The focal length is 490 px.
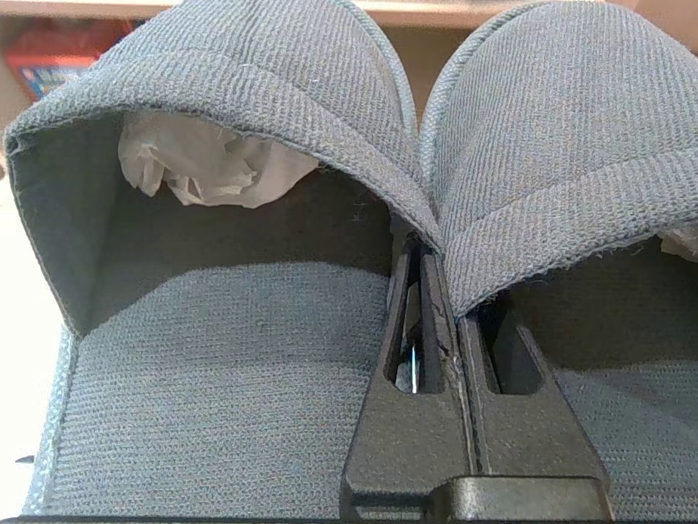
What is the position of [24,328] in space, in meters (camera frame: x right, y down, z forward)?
(-0.500, 0.103, 0.812)

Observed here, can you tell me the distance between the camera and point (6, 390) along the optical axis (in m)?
0.772

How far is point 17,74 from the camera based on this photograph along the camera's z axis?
29.98 inches

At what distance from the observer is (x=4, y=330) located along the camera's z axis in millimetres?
815

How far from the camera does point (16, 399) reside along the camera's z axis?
2.510 ft

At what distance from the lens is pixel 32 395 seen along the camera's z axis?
76.5cm

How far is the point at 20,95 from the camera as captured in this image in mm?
789

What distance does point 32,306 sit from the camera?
0.827 metres

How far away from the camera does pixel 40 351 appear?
0.791m

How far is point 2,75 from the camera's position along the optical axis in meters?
0.758
